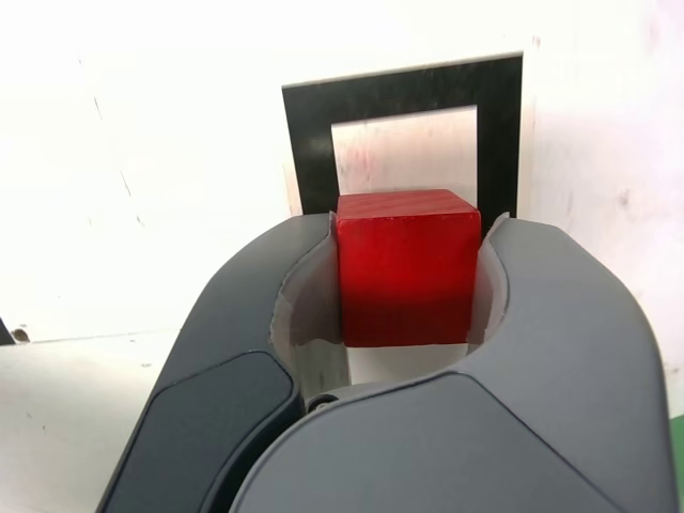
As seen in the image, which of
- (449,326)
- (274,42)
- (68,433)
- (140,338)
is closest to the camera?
(449,326)

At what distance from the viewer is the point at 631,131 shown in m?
0.175

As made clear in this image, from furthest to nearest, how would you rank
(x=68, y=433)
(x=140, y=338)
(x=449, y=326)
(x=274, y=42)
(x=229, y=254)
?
(x=68, y=433)
(x=140, y=338)
(x=229, y=254)
(x=274, y=42)
(x=449, y=326)

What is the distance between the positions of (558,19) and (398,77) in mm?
64

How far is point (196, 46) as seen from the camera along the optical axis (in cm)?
16.6

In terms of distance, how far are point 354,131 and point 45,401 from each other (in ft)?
0.775

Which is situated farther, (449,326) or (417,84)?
(417,84)

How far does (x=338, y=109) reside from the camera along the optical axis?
6.86 inches

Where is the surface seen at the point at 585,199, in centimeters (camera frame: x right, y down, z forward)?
(11.2, -2.6, 18.8)

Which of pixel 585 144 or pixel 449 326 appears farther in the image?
pixel 585 144

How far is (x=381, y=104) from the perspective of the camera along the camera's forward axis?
0.173 m

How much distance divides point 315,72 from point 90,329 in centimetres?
17.7

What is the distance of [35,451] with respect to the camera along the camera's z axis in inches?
10.26

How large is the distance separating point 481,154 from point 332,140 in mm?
65

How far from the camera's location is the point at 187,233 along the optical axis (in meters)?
0.198

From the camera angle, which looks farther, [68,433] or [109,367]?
[68,433]

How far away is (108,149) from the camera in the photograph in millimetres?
183

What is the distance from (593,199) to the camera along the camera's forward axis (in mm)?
187

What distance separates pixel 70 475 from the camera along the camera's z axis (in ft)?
0.883

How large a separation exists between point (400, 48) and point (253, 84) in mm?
61

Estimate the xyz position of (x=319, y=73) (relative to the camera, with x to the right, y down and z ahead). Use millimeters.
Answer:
(-8, -75, 169)

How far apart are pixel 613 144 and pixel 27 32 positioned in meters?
0.246

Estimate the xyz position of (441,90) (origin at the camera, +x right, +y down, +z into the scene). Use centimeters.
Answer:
(4.2, -6.8, 17.0)
